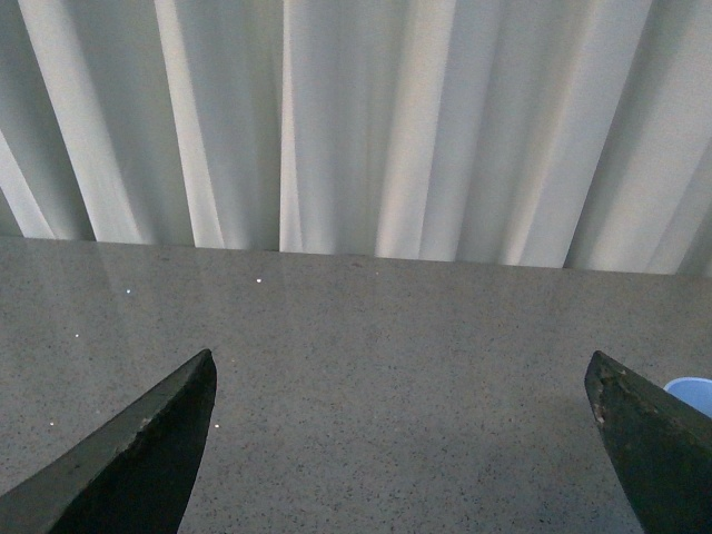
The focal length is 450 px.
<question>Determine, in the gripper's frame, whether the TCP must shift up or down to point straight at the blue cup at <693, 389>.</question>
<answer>down</answer>
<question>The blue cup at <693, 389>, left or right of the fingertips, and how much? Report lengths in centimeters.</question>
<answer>25.4 centimeters right</answer>
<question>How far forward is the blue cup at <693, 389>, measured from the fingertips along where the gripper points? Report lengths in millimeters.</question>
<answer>approximately 172 millimeters</answer>
